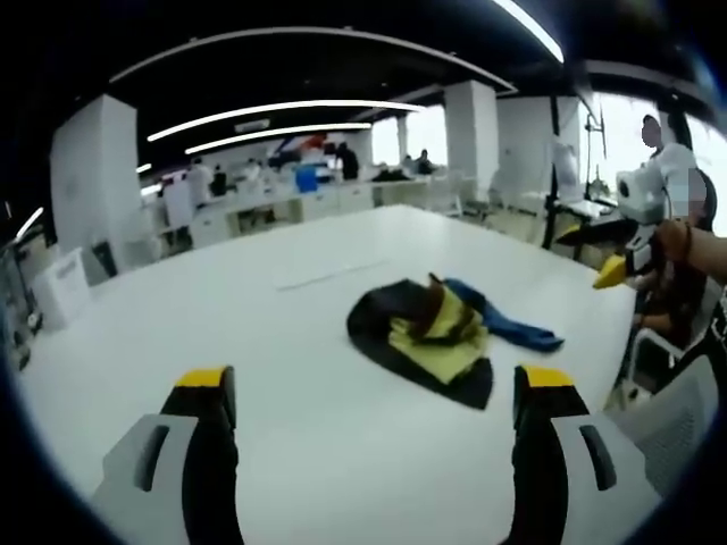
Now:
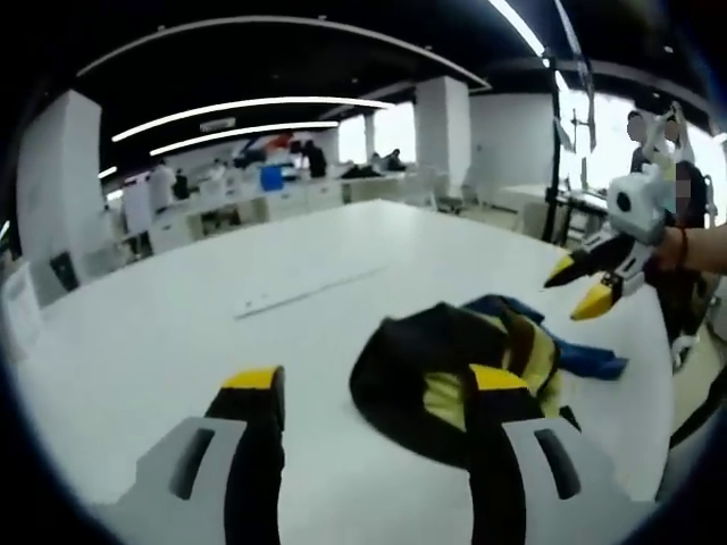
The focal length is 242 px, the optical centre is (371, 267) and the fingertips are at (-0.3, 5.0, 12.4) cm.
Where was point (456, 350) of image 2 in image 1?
[407, 306]
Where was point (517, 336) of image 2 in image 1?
[433, 294]
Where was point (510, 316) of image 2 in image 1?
[433, 283]
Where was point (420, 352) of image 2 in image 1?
[388, 306]
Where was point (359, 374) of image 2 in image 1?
[352, 319]
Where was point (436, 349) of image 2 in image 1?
[399, 306]
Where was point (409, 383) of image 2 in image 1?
[382, 326]
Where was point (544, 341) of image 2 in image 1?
[452, 300]
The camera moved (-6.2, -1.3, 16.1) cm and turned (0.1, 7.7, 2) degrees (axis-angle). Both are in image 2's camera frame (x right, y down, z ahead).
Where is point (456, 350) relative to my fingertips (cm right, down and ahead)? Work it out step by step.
In image 1: (407, 306)
Lens distortion: too large to triangulate
Depth ~ 18.4 cm
Right of the camera ~ 7.0 cm
Down from the camera ~ 6.9 cm
Offset = (right, down, depth) - fingertips = (7.0, 6.9, 18.4) - (-0.3, 5.0, 12.4) = (7.3, 1.9, 6.0) cm
Between the fingers? no
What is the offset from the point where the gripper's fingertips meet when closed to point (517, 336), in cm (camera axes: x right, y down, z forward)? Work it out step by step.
In image 1: (433, 294)
Lens distortion: too large to triangulate
Depth ~ 14.1 cm
Right of the camera ~ 10.1 cm
Down from the camera ~ 4.8 cm
Offset = (right, down, depth) - fingertips = (10.1, 4.8, 14.1) - (-0.3, 5.0, 12.4) = (10.4, -0.2, 1.7) cm
Between the fingers? no
